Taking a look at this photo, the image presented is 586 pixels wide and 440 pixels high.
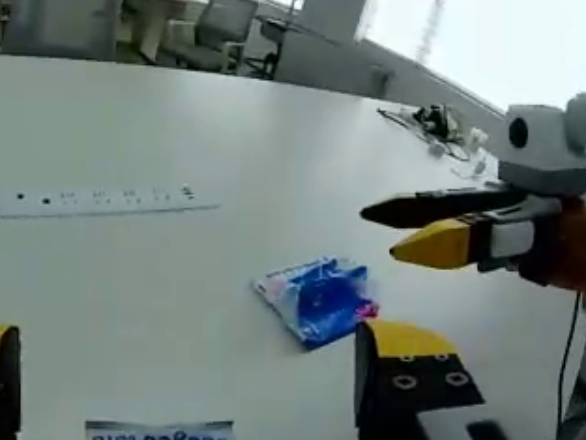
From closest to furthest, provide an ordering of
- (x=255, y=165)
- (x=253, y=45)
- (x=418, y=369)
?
(x=418, y=369) → (x=255, y=165) → (x=253, y=45)

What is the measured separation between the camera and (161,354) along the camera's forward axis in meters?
0.320

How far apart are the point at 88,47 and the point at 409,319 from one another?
4.836 ft

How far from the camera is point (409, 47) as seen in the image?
2443mm

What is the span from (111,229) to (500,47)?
2.395 meters

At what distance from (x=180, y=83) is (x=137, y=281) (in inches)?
27.50

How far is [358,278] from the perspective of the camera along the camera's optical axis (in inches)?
18.93

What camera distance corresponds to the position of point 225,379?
32.9cm

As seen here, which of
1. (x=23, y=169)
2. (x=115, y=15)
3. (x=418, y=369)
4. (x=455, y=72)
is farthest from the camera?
(x=455, y=72)

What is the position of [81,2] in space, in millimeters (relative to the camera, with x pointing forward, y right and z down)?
(1204, -796, -845)

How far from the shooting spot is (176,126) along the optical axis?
27.67 inches

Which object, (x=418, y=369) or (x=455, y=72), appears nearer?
(x=418, y=369)

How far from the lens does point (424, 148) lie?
49.82 inches

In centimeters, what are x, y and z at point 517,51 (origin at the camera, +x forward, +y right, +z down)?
(192.3, 140.6, -88.3)

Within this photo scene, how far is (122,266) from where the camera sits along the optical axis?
1.250 ft

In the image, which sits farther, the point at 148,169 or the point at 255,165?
the point at 255,165

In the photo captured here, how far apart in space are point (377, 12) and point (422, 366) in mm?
2937

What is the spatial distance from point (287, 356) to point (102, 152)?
39.5 cm

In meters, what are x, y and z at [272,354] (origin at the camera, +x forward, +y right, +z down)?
(0.373, -0.014, 0.132)

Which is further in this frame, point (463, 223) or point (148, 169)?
point (148, 169)

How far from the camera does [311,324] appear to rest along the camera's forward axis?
1.359 ft

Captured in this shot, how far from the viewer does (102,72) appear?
31.65 inches

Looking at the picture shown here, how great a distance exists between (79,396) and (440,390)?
0.897ft
